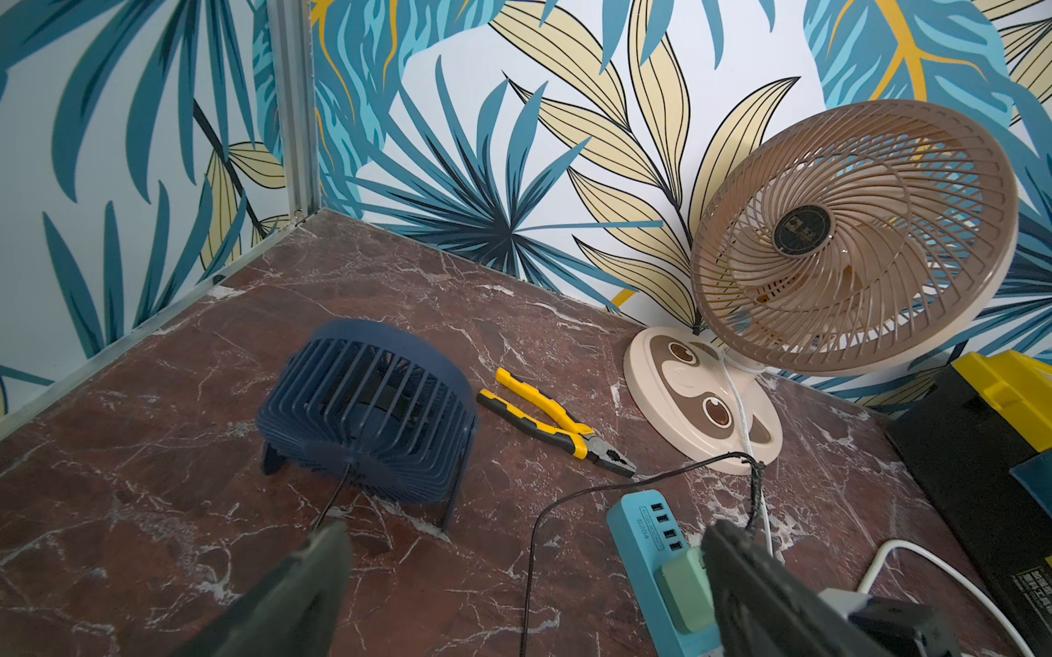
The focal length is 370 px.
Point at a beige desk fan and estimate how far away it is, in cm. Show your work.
Pixel: (842, 240)
Edges: (741, 163), (882, 368)
Apparent size = √((882 - 741)² + (368 - 163)²) = 249 px
True size ≈ 23.7 cm
Distance = focal length · true size / apparent size = 370 · 23.7 / 249 = 35.2 cm
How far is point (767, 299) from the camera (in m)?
0.37
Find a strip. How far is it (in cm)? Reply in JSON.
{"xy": [644, 541], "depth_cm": 31.0}
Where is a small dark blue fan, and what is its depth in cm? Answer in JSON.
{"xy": [370, 409], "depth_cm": 20.3}
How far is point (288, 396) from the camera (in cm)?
20.7
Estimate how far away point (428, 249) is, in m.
0.56
